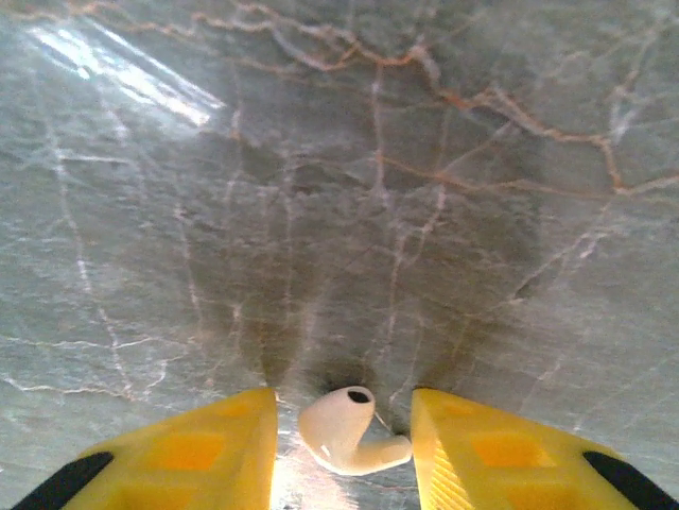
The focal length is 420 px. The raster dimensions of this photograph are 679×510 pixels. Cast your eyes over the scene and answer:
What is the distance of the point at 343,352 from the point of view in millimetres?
81

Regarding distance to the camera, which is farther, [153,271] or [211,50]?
[153,271]

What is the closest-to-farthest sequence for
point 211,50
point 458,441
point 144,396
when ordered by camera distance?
point 211,50 → point 458,441 → point 144,396

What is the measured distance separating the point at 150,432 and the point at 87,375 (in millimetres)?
33

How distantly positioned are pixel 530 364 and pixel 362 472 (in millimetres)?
42

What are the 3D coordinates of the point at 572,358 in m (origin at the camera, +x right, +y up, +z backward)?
(0.043, -0.020, -0.078)

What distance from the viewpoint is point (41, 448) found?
11.9cm

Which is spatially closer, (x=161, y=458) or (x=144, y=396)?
(x=161, y=458)

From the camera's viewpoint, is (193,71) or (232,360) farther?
(232,360)

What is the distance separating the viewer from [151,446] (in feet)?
0.219

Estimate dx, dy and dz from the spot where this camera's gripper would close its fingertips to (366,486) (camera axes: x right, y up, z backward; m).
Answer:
(0.006, -0.034, -0.029)

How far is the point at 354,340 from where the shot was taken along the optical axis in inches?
3.08

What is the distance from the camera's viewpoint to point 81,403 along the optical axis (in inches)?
3.96

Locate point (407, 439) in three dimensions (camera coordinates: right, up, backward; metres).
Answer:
(0.016, -0.045, -0.100)

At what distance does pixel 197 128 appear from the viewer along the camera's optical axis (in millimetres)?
53

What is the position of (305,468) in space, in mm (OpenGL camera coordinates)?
(-11, -61, -117)

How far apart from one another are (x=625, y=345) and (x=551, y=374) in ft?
0.047

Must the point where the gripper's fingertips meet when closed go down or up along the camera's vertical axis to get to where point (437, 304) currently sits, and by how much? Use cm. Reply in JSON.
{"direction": "up", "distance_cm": 2.6}

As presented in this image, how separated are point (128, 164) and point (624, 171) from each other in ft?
0.216

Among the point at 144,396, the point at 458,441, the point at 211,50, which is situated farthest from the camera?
the point at 144,396

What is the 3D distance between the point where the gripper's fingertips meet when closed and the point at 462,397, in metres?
0.026

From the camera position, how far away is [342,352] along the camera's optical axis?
0.081 metres

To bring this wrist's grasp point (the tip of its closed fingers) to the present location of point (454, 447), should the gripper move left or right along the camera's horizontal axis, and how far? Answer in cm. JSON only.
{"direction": "right", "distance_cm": 1.7}

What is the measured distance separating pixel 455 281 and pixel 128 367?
71 millimetres

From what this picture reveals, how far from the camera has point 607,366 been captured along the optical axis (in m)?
0.079

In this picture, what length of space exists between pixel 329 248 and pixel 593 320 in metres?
0.047

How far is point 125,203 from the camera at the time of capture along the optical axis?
0.061m
